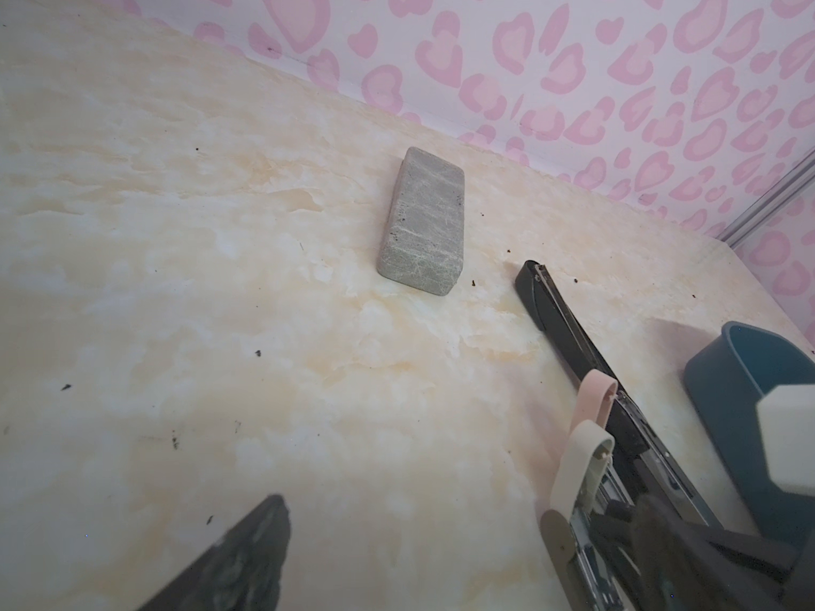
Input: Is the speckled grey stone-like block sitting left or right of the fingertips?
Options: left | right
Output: left
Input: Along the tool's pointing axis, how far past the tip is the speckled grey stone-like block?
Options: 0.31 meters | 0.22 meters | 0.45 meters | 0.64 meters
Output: 0.22 meters
